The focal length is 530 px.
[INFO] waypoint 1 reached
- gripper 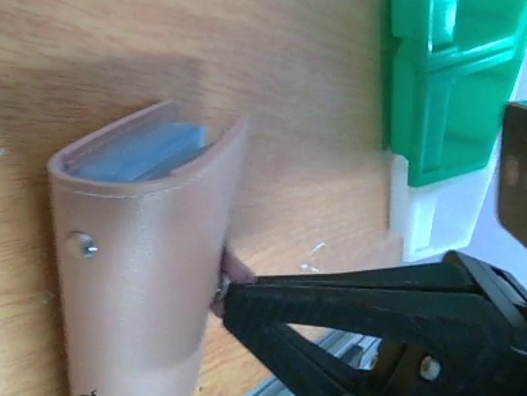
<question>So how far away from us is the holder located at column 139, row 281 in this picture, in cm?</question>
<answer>12.7</answer>
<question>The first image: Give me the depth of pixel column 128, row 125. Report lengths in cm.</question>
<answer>16.0</answer>
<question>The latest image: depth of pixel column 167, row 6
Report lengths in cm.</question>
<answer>16.7</answer>
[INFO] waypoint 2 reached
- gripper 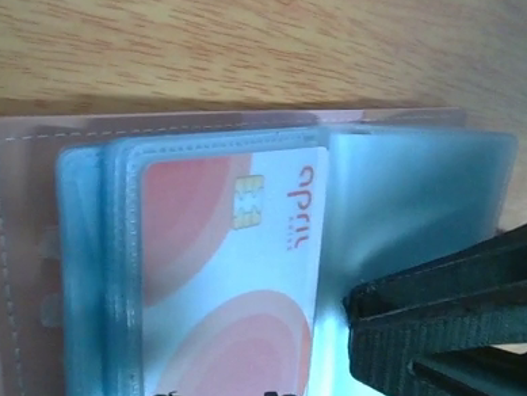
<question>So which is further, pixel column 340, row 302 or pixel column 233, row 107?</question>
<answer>pixel column 340, row 302</answer>
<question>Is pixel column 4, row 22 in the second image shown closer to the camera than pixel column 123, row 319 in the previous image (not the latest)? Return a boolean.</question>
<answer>True</answer>
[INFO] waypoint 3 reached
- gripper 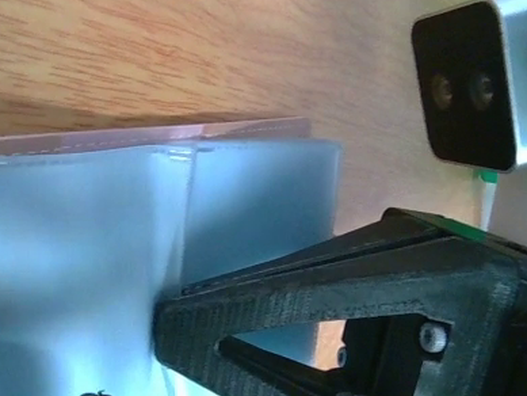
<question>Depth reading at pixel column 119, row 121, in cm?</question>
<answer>11.4</answer>
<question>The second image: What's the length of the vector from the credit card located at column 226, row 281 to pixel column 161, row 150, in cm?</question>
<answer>3.3</answer>
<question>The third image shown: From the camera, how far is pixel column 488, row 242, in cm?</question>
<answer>13.9</answer>
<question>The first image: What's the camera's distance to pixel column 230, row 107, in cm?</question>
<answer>21.7</answer>
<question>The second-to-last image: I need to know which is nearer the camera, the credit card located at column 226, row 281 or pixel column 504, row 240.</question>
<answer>credit card located at column 226, row 281</answer>
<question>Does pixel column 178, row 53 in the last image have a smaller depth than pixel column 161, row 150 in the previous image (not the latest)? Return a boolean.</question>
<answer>False</answer>
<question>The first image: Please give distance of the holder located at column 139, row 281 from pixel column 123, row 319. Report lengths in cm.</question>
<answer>1.2</answer>
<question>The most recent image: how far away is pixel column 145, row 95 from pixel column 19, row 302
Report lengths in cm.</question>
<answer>5.4</answer>
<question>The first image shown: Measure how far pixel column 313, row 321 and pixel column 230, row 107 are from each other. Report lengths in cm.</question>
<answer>9.6</answer>
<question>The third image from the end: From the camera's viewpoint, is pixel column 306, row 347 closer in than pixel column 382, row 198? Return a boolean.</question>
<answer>True</answer>
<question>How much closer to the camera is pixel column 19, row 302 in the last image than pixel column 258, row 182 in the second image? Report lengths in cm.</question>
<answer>2.5</answer>
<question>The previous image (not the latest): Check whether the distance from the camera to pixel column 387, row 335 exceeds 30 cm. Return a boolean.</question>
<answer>False</answer>
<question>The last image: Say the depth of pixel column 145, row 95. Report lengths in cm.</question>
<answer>12.0</answer>
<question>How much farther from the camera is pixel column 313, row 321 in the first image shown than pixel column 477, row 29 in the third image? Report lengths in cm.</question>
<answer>3.2</answer>
